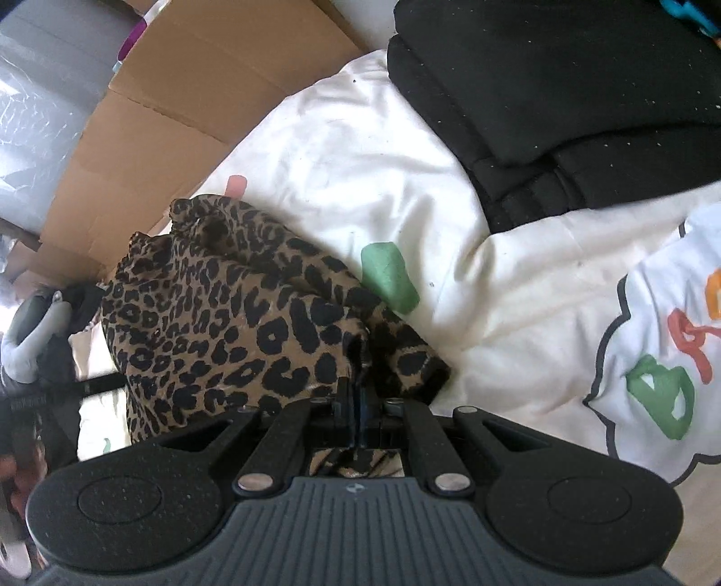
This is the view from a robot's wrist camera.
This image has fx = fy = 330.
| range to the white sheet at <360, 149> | 238 mm |
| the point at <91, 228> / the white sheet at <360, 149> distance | 602 mm |
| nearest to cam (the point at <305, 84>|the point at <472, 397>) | the point at <472, 397> |
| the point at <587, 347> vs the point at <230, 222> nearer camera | the point at <587, 347> |
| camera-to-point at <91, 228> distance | 503 mm |
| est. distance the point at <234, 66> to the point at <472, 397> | 384 mm |
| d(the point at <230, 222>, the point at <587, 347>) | 275 mm |
